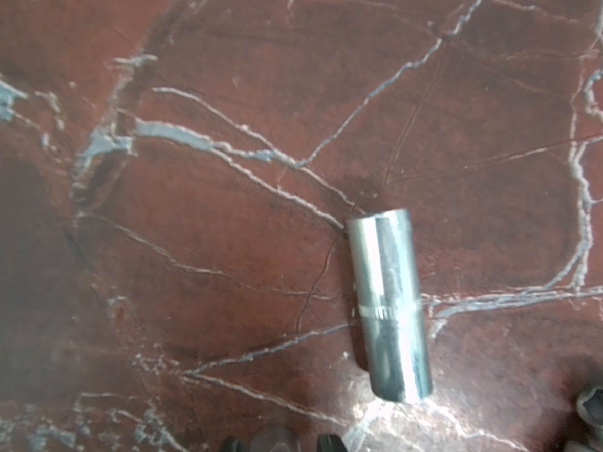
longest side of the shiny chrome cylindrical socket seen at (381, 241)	0.05 m.
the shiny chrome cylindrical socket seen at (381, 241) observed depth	0.09 m.
